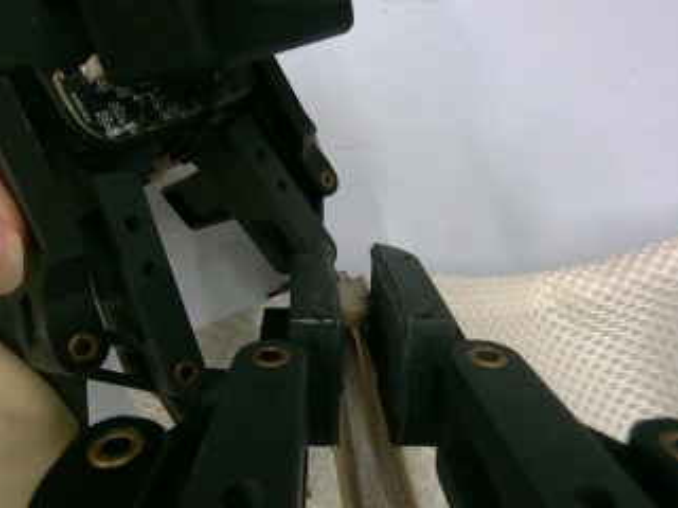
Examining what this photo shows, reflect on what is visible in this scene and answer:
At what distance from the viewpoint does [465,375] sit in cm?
7.9

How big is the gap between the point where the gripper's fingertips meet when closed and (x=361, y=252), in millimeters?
72

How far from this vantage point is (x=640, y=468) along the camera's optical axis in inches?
2.68

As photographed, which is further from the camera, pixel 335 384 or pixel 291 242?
pixel 291 242

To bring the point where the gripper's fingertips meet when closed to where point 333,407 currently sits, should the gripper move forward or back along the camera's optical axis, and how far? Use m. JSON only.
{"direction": "back", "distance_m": 0.020}

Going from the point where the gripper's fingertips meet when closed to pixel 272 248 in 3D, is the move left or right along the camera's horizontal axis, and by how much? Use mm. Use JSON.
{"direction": "left", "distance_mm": 24}

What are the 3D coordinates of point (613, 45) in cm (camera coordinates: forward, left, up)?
(23.4, -13.5, 10.3)

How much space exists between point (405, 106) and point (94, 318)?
6.68 inches

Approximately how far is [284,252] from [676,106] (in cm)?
20.0

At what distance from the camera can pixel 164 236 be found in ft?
0.592

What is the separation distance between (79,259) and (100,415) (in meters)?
0.110

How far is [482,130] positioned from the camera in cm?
20.9

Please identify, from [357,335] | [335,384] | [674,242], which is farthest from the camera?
[674,242]

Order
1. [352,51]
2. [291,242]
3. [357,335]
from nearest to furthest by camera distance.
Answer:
[357,335]
[291,242]
[352,51]

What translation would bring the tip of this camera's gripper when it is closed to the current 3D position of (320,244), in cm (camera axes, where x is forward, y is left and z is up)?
(3.2, 0.8, 0.9)

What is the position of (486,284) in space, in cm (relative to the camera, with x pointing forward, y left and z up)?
(17.4, -5.4, -1.1)

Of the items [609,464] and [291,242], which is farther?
[291,242]

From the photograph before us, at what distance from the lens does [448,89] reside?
216mm

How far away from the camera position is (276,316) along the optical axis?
0.104 meters

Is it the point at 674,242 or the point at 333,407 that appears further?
the point at 674,242

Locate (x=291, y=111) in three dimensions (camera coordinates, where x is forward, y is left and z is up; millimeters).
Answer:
(133, 14, 42)

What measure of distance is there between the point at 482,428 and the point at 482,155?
0.509 ft

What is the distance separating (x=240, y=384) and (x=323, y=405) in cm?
2.3

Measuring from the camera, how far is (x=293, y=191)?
13.4cm

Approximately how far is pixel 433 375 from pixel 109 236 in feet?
0.222

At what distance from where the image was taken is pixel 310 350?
9.1 centimetres

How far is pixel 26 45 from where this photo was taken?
73 millimetres
